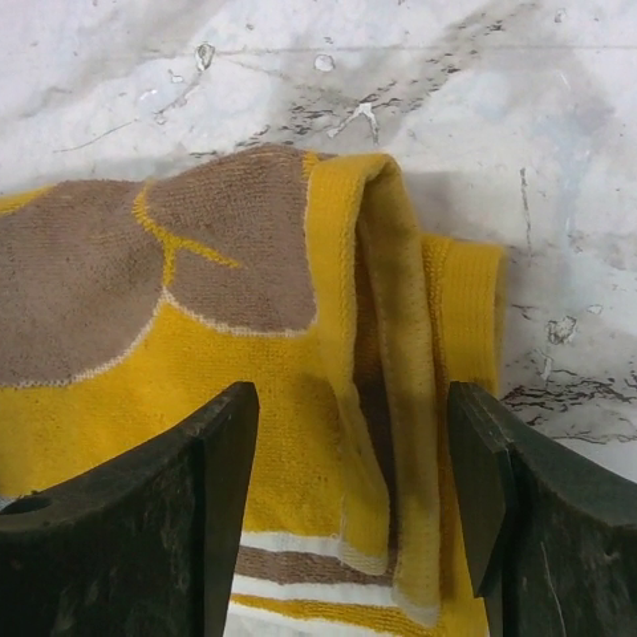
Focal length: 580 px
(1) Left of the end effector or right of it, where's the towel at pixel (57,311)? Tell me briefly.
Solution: Left, judging by the image.
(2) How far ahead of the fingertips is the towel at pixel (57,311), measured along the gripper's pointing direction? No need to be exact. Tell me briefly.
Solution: About 4 centimeters along the axis.
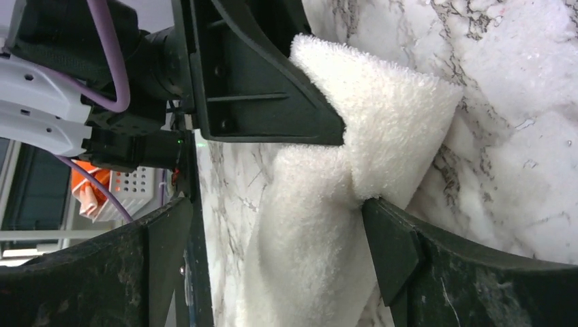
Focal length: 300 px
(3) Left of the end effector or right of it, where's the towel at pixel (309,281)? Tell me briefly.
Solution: Right, judging by the image.
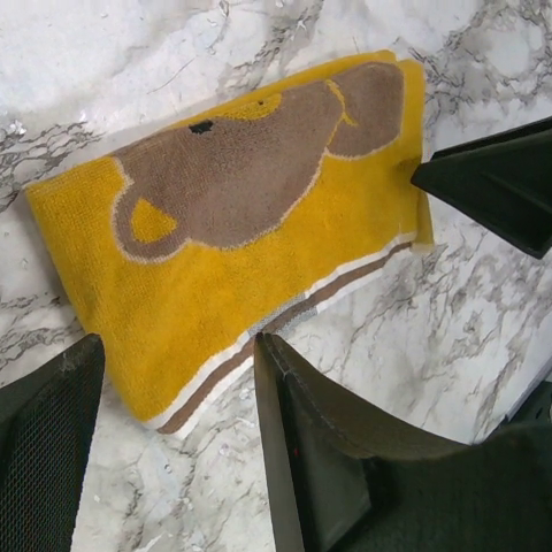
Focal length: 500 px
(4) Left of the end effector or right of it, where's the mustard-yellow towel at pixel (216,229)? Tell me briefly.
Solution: Right, judging by the image.
